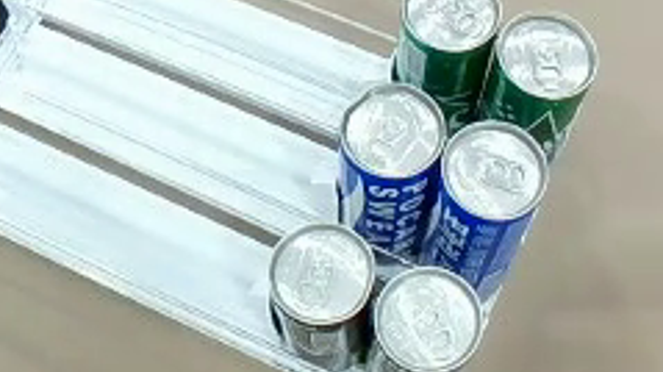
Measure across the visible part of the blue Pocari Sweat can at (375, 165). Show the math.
Real size ≈ 4.8 cm
Endpoints: (340, 158), (435, 178)
Apparent size = √((435 - 340)² + (178 - 158)²) = 97 px
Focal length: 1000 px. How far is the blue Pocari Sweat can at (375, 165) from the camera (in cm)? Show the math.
Distance = focal length · real size / apparent size = 1000 · 4.8 / 97 = 49.5 cm
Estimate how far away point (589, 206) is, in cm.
59.1
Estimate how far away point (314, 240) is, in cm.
48.0
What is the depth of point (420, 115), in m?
0.474
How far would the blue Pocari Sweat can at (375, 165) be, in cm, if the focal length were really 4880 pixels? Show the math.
Distance = focal length · real size / apparent size = 4880 · 4.8 / 97 = 241.5 cm
